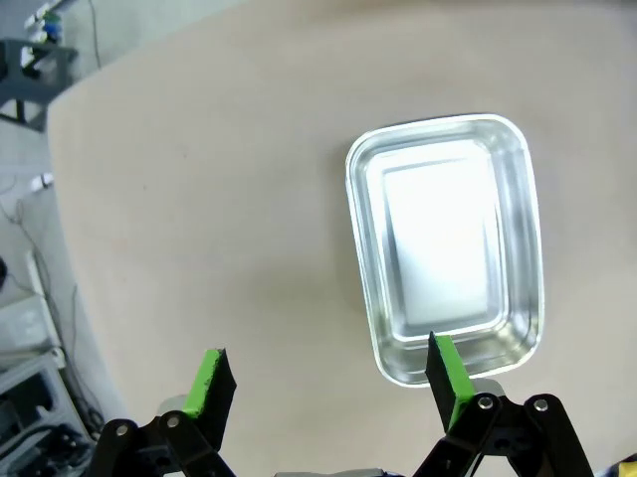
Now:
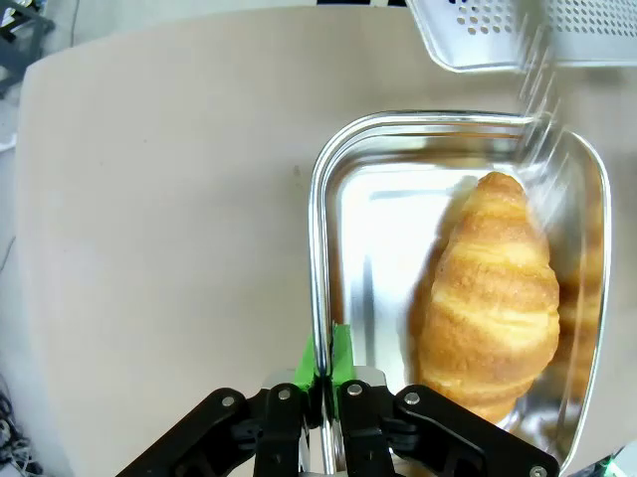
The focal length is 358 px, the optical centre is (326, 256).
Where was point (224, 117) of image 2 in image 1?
[266, 114]
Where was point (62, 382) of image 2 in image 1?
[148, 405]
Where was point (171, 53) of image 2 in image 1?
[194, 58]
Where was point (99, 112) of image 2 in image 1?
[134, 135]
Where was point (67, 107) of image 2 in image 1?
[100, 136]
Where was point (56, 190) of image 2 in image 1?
[108, 221]
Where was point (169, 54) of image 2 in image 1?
[193, 59]
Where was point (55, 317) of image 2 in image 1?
[131, 345]
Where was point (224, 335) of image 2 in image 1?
[306, 340]
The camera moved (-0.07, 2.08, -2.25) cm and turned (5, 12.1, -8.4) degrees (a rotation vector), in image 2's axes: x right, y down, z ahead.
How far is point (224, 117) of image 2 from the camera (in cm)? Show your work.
In image 1: (266, 114)
Lens distortion: too large to triangulate
Depth ≈ 30.2 cm
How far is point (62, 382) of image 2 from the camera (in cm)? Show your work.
In image 1: (148, 405)
Lens distortion: too large to triangulate
Depth ≈ 30.5 cm
